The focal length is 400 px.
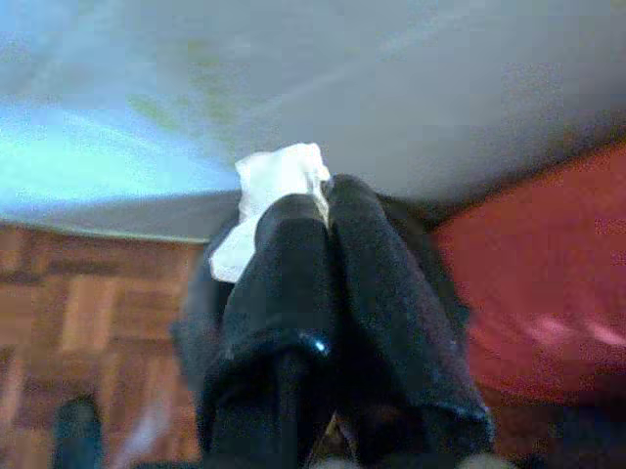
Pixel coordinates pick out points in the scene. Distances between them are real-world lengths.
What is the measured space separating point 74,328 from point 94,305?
5.1cm

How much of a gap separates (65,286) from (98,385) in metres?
0.185

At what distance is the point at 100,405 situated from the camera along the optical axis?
0.672 m

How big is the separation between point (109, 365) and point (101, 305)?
0.106m

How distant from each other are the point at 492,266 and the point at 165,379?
56.2 centimetres

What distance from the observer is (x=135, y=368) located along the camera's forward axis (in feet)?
2.246

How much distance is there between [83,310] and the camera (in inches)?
27.61

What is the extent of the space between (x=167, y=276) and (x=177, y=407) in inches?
8.93

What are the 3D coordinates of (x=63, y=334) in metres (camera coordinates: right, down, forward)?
(-0.439, 0.184, 0.692)

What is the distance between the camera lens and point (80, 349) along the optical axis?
688 mm

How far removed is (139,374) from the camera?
0.683m

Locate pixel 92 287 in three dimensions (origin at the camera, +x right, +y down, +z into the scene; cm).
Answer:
(-39.6, 10.3, 70.8)

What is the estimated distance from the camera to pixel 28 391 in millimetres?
676

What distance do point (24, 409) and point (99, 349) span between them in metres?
0.149

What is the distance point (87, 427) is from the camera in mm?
666

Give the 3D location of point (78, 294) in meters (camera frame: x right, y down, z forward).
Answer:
(-0.420, 0.115, 0.706)

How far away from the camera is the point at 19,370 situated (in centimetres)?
68.1

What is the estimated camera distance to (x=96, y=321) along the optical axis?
0.697 meters
